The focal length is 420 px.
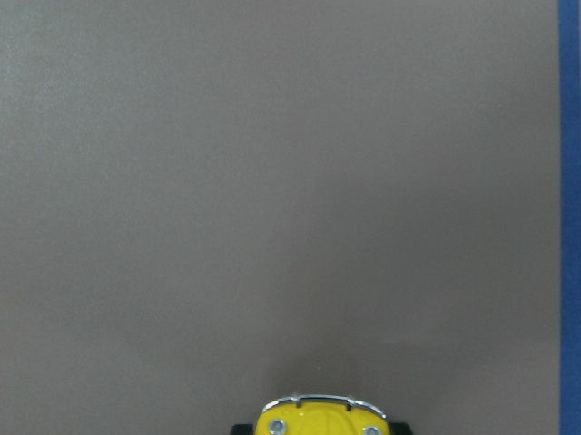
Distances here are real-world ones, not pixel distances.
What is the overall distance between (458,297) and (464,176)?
5.4 cm

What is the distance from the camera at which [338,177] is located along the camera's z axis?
18.5 centimetres

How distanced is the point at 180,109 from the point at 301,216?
71 millimetres

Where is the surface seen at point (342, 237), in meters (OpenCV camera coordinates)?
(0.022, 0.008, 0.181)

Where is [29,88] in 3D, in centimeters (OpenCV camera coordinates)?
(-11.4, -5.7, 18.3)

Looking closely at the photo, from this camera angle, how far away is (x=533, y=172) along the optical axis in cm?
19.0

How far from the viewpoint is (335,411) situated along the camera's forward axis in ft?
0.487

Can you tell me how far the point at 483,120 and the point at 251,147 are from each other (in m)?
0.106

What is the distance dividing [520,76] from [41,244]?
226mm

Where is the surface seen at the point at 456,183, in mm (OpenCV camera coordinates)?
(74, -16, 187)

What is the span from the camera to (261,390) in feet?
0.561

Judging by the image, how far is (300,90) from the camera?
0.622ft

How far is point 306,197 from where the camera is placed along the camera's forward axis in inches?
7.20

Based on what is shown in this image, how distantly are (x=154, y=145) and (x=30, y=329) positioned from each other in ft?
0.297

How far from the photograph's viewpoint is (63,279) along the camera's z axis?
17.3 centimetres

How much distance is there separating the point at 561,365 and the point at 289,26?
0.627 ft

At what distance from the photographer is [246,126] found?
186 mm

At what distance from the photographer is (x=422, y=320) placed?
17.8 cm
